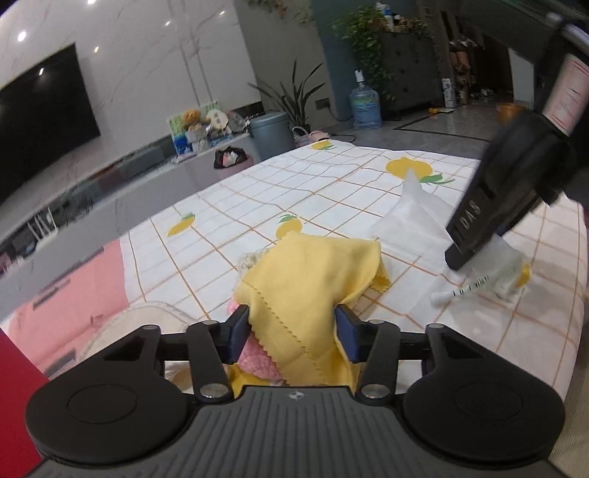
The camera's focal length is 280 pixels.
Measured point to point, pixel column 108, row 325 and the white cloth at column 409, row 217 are 0.32 m apart.
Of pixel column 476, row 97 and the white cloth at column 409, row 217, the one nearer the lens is the white cloth at column 409, row 217.
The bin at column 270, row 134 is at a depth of 1.51 m.
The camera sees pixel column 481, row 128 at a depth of 1.82 m.
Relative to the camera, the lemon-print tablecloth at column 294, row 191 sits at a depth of 0.38 m.
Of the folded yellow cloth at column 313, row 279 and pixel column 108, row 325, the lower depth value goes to the folded yellow cloth at column 313, row 279.
